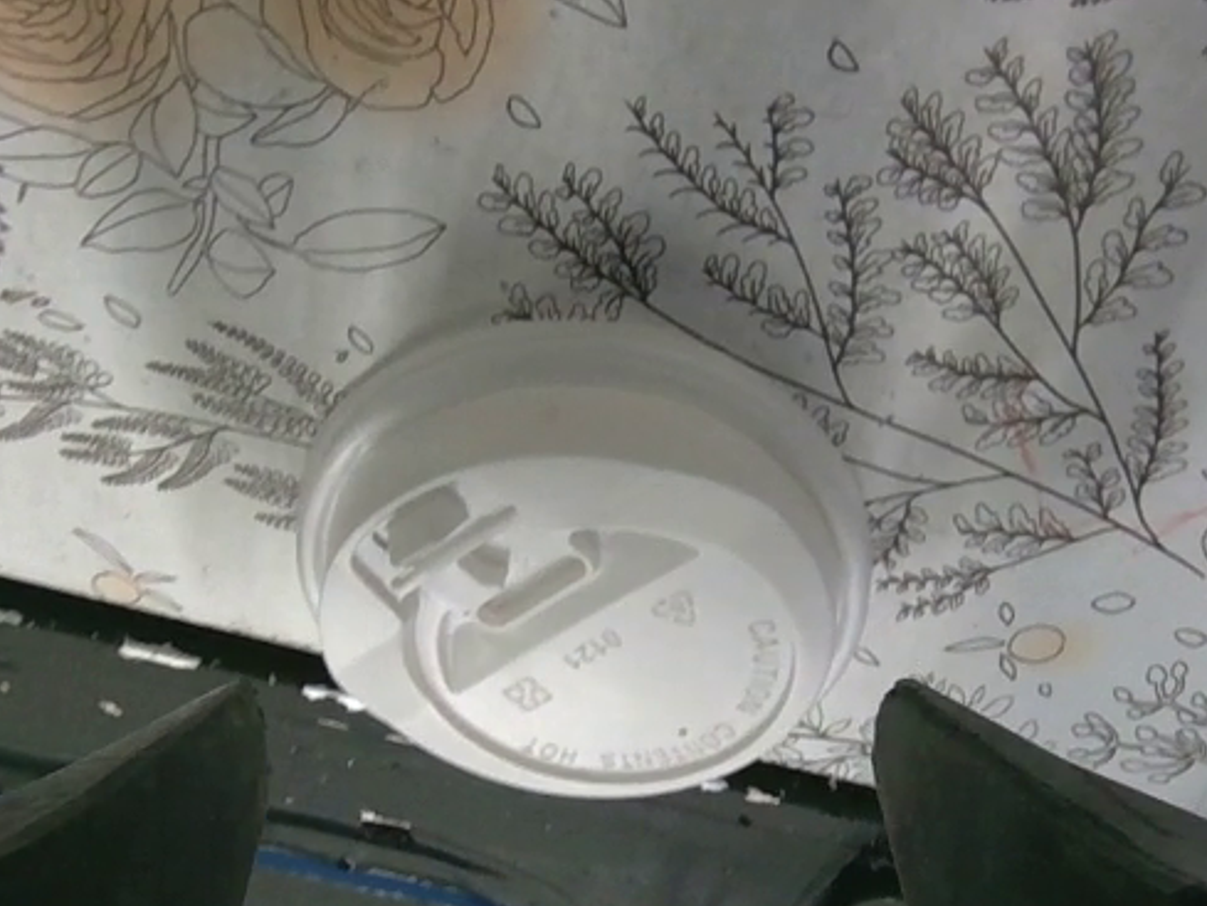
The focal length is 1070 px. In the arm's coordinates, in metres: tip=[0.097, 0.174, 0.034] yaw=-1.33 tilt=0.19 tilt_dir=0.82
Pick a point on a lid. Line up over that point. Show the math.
Lid: pixel (583, 551)
Spot straight below the gripper: (581, 627)
Offset right in the image ≈ 0.000 m
Offset up in the image ≈ 0.013 m
Image right, in the arm's axes = (cos(yaw), sin(yaw)) = (cos(-1.33), sin(-1.33)) = (0.238, -0.971)
Image up, in the arm's axes = (-sin(yaw), cos(yaw)) = (0.971, 0.238)
Move = offset right · image right + offset up · image up = 0.000 · (0.238, -0.971) + 0.013 · (0.971, 0.238) = (0.013, 0.003) m
Target = tip + move = (0.097, 0.174) + (0.013, 0.003) = (0.110, 0.177) m
Length of the move = √(0.013² + 0.003²) = 0.013 m
Lined up before moving (within 0.02 m)? 0.013 < 0.02, so yes
